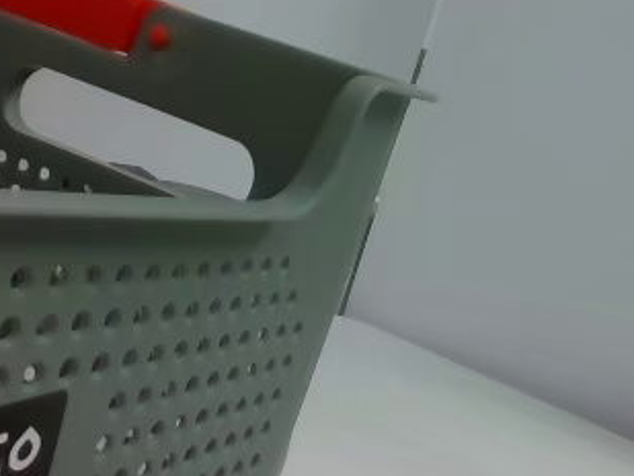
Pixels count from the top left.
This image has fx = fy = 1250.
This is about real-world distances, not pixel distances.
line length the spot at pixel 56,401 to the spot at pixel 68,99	41.0 cm
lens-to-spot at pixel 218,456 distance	33.8 cm
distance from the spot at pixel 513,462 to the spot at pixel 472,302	21.3 cm
